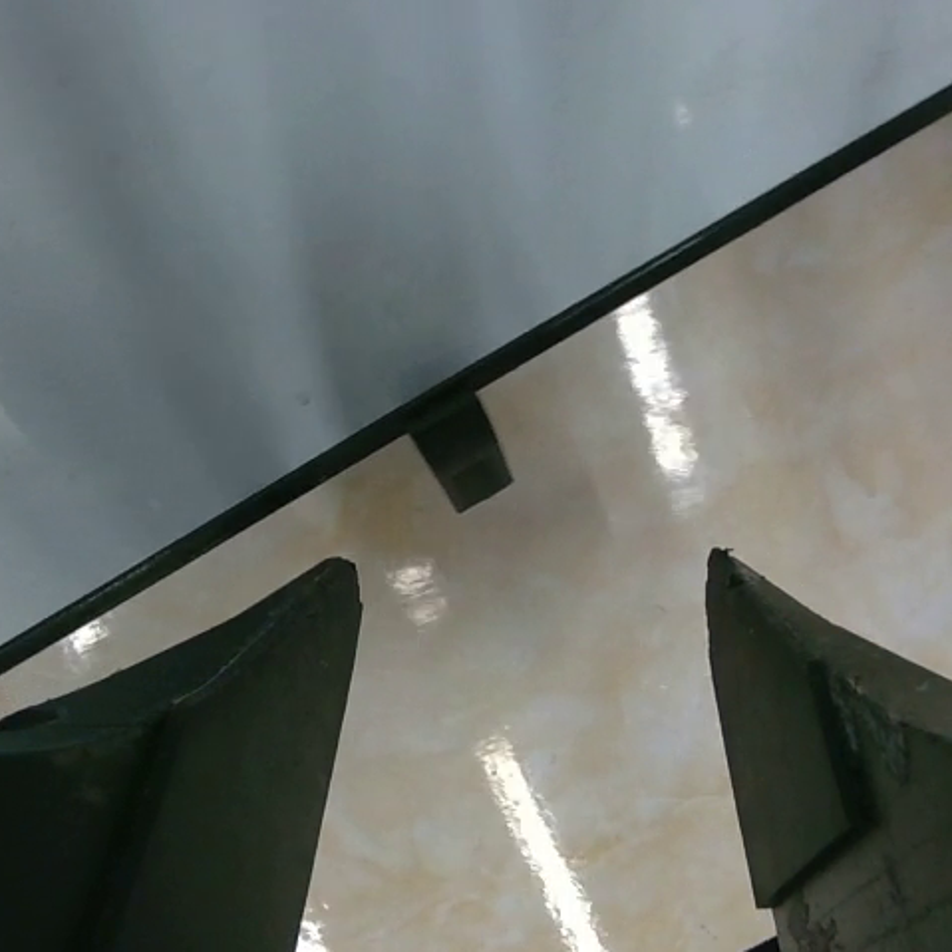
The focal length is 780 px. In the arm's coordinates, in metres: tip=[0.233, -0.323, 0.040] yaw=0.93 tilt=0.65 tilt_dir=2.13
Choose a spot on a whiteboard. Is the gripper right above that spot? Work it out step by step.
Whiteboard: at (191, 235)
Going straight down, the gripper lands at: (498, 533)
Gap right in the picture ~ -0.049 m
Gap up in the picture ~ 0.063 m
Picture right, in the arm's axes = (cos(yaw), sin(yaw)) = (cos(0.93), sin(0.93)) = (0.598, 0.802)
Picture up, in the arm's axes = (-sin(yaw), cos(yaw)) = (-0.802, 0.598)
Move = gap right * picture right + gap up * picture up = -0.049 * (0.598, 0.802) + 0.063 * (-0.802, 0.598) = (-0.080, -0.002) m
New position = tip + move = (0.233, -0.323) + (-0.080, -0.002) = (0.153, -0.325) m
Distance to move = sqrt((-0.080)**2 + (-0.002)**2) = 0.080 m
Lined up (within 0.02 m)? 0.080 >= 0.02, so no
